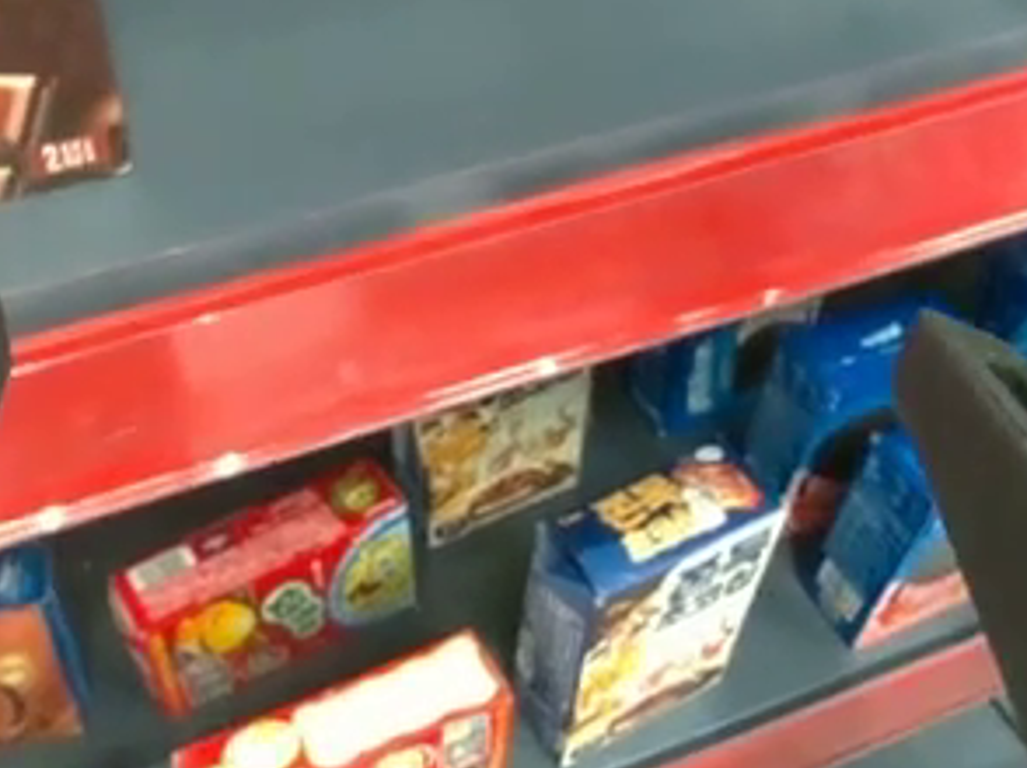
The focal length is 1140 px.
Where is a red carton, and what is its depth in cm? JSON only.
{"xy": [284, 574], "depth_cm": 59.6}
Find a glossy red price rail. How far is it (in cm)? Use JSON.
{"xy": [207, 382], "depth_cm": 25.6}
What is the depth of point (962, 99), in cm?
29.8
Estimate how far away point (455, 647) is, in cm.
56.8
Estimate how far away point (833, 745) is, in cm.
66.4
